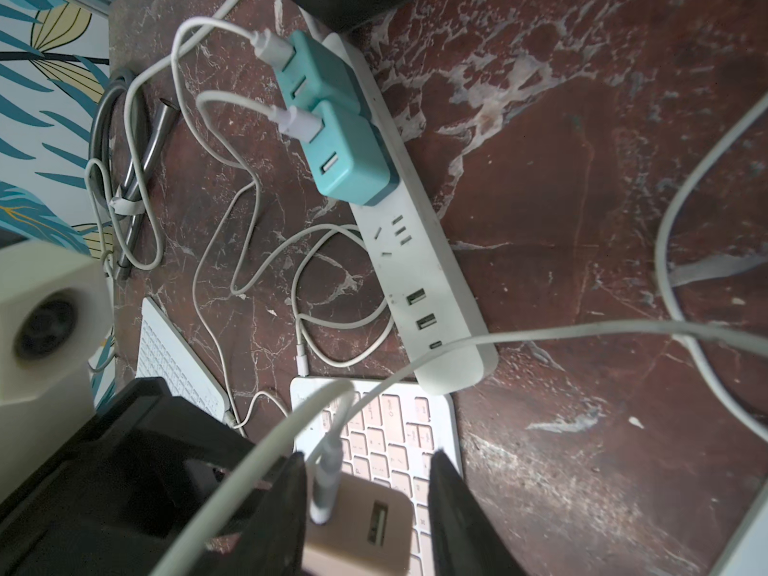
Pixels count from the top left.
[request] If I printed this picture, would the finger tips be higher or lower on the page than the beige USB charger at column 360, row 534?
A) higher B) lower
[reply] A
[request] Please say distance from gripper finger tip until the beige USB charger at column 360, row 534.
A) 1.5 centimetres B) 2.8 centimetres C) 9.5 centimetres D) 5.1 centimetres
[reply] B
